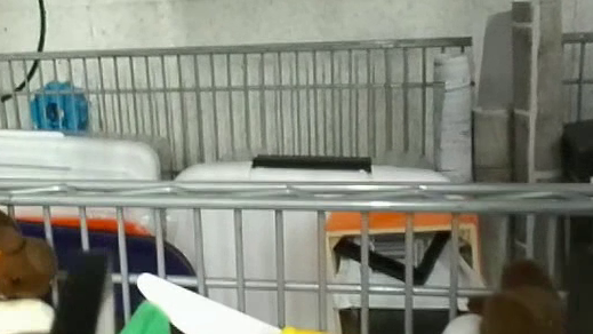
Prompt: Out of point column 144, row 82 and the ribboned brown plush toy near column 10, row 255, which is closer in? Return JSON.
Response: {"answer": "ribboned brown plush toy near column 10, row 255"}

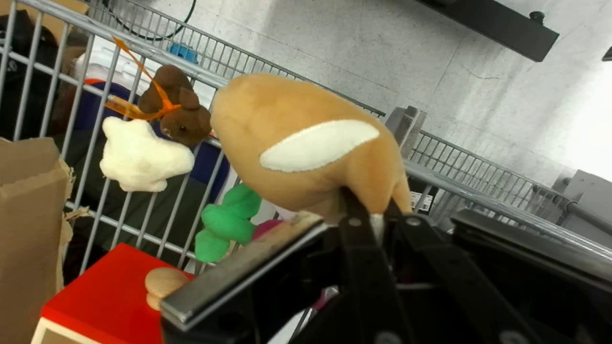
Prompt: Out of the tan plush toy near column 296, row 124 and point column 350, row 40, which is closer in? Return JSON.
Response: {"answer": "tan plush toy near column 296, row 124"}

